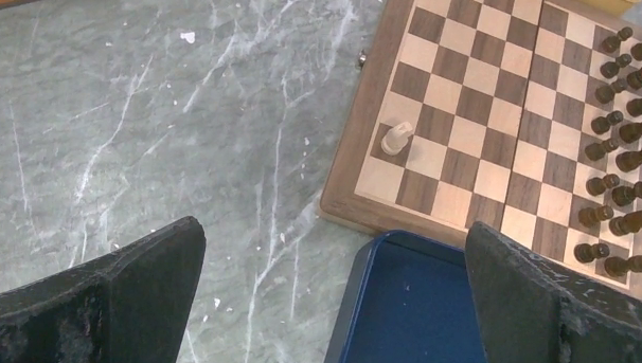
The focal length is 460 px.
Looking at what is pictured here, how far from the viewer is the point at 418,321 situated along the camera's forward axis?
355 millimetres

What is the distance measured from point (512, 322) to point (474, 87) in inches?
12.76

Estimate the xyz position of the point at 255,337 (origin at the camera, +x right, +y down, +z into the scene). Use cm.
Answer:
(-4.7, 11.4, 34.0)

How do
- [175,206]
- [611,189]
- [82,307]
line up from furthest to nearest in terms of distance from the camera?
[611,189]
[175,206]
[82,307]

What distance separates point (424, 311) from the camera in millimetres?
358

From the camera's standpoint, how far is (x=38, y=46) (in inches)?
14.81

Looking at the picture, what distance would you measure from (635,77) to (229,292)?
1.349ft

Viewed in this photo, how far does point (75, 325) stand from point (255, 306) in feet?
0.89

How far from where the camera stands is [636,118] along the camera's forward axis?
16.14 inches

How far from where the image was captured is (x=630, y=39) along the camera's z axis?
433mm

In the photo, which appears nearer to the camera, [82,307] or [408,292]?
[82,307]

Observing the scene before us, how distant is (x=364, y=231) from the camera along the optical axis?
1.191 ft

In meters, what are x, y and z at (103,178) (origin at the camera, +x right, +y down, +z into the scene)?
(-0.164, -0.003, 0.356)

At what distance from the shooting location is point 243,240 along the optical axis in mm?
357

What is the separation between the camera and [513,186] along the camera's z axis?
0.37 m

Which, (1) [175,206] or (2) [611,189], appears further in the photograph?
(2) [611,189]

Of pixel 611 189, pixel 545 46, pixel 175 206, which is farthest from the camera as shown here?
pixel 545 46

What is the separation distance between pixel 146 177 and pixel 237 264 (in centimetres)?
9.7

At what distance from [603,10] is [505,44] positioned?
12.8 cm

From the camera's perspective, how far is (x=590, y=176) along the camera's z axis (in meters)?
0.38

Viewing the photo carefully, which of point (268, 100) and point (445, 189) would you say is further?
point (268, 100)

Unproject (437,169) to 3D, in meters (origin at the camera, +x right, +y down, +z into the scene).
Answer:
(0.095, -0.010, 0.367)
